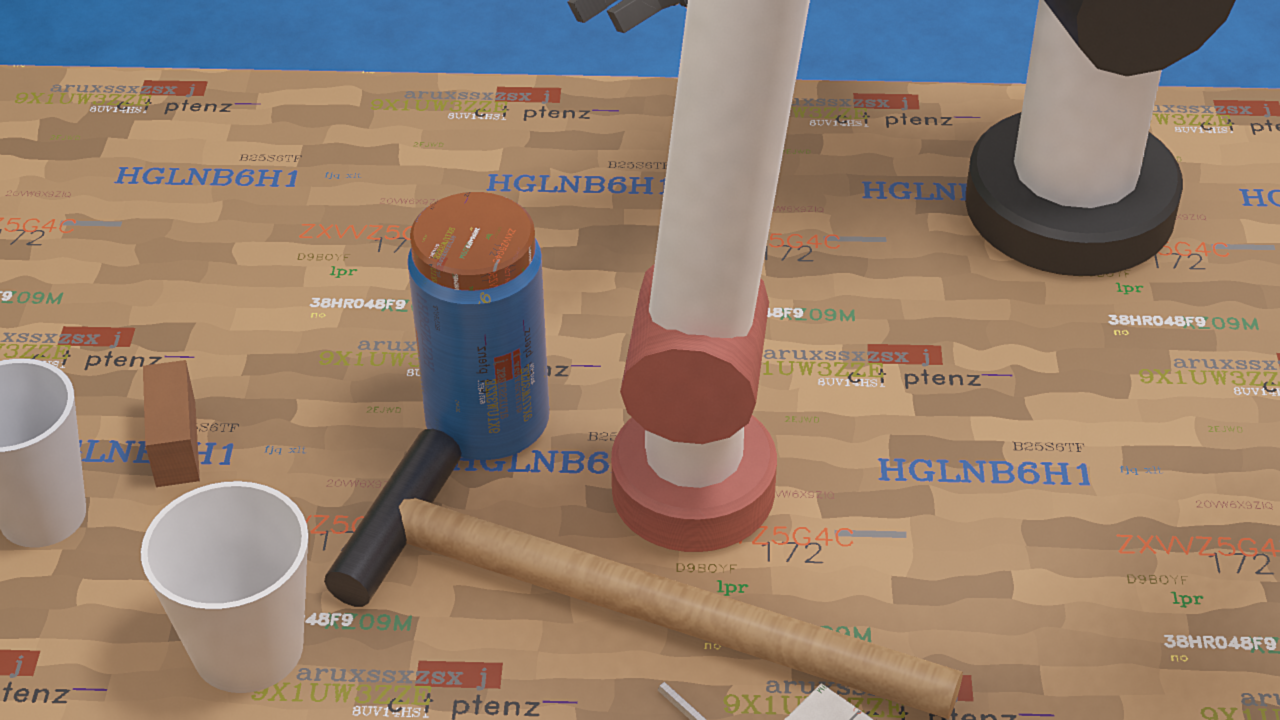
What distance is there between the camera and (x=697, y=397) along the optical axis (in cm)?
106.3

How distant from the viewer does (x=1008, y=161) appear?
1318 millimetres

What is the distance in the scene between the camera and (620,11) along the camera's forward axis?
3.598ft

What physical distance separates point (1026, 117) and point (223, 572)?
0.549 m

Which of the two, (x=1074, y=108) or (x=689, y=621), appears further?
(x=1074, y=108)

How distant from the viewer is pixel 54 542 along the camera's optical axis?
3.764ft

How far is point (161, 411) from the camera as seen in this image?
117.0 cm

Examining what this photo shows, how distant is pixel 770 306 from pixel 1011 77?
5.292 ft

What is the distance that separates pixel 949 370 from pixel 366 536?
1.175 ft

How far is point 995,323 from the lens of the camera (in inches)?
49.84

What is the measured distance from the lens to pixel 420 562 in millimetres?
1138

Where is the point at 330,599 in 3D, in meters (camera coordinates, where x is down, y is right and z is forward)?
(0.127, -0.164, 1.120)

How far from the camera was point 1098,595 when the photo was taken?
1119mm

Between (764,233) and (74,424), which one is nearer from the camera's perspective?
(764,233)

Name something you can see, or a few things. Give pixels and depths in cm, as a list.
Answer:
- cup (42,462): 109.6 cm
- jar (480,323): 110.7 cm

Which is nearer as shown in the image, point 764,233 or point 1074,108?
point 764,233

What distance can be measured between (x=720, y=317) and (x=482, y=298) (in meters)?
0.135

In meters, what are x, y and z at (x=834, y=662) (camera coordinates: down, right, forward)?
(0.152, 0.098, 1.063)
